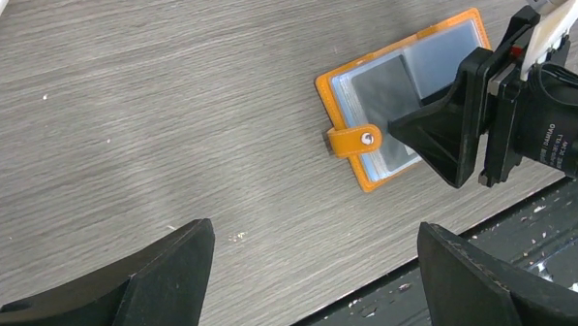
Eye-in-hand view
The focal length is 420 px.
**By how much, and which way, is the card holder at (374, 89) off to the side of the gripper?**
0.049m to the right.

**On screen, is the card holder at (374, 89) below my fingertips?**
No.

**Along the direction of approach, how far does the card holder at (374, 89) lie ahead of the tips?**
0.204m.

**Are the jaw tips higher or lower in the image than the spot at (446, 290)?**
Higher.

